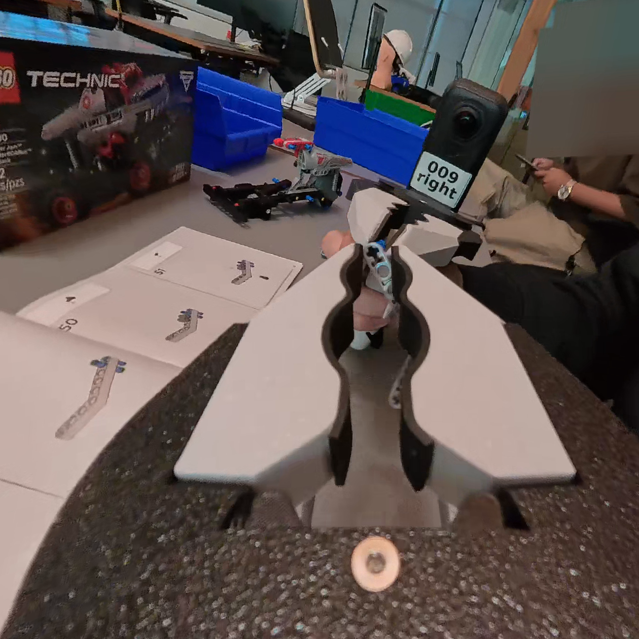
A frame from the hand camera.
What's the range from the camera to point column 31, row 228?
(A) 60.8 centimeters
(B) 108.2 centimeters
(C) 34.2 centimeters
C
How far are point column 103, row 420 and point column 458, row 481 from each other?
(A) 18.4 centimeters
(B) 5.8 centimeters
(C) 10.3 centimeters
A
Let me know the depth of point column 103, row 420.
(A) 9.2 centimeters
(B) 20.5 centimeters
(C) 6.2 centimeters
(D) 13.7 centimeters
B
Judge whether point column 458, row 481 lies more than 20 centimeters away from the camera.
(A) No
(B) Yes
A
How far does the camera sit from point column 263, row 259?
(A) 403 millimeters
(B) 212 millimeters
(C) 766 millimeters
A
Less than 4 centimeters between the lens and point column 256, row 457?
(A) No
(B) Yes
A
